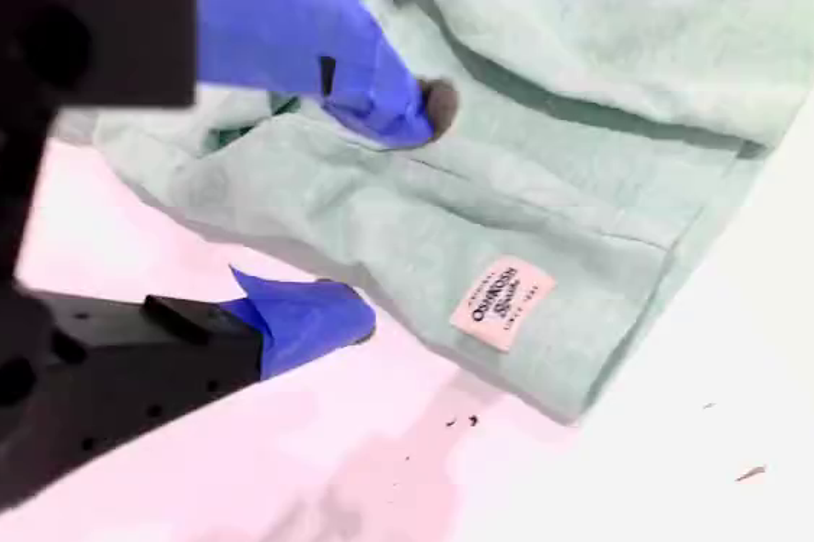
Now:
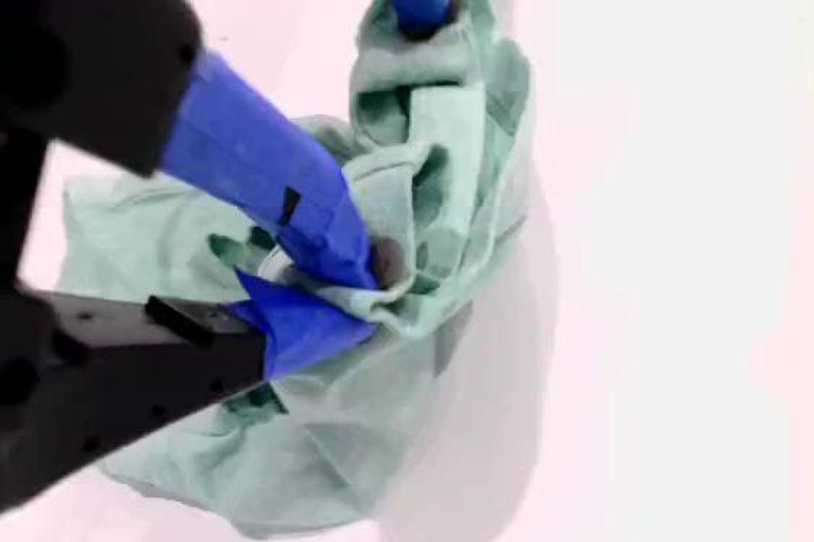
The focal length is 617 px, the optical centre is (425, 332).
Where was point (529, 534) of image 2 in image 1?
[638, 410]
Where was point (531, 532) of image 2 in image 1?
[640, 409]
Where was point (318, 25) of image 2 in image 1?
out of view
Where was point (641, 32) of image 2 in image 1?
out of view
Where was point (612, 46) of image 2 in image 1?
out of view
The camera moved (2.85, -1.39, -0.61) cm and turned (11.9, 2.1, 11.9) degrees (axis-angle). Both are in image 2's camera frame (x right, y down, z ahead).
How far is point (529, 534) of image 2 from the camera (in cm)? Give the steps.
In image 1: (638, 410)
Lens distortion: too large to triangulate
Depth ≈ 16.1 cm
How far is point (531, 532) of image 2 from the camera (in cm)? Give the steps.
In image 1: (640, 409)
Lens distortion: too large to triangulate
Depth ≈ 16.1 cm
